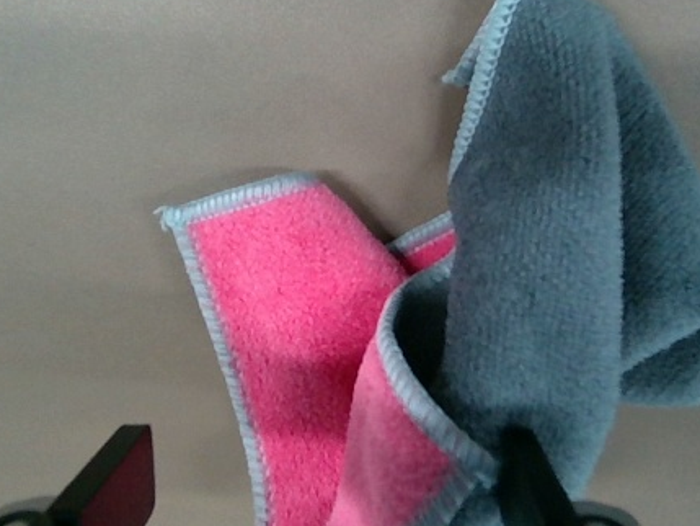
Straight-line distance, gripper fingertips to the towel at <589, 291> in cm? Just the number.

7.6

